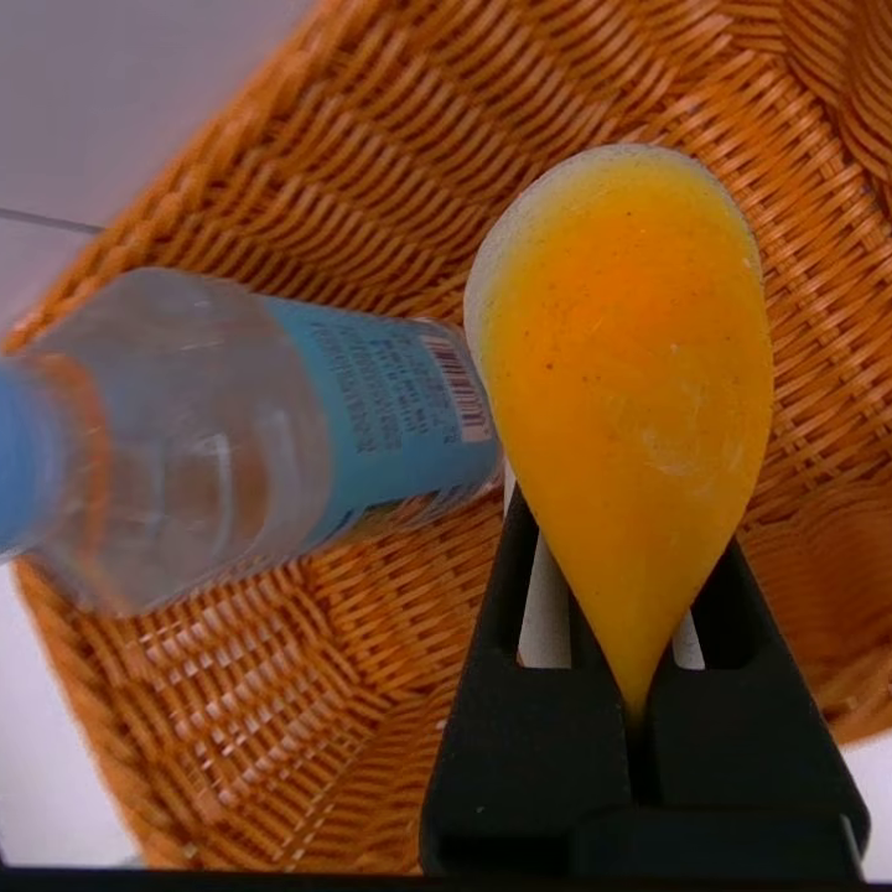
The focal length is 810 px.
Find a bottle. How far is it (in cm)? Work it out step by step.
Pixel: (221, 429)
Edge pixels: (93, 300), (174, 599)
Size in pixels = √((174 − 93)² + (599 − 300)²) = 310 px
Real size ≈ 5.6 cm
Distance from the camera = focal length × real size / size in pixels = 810 × 5.6 / 310 = 14.6 cm
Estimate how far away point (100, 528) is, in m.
0.128
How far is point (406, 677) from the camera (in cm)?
28.0
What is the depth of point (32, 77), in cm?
17.0
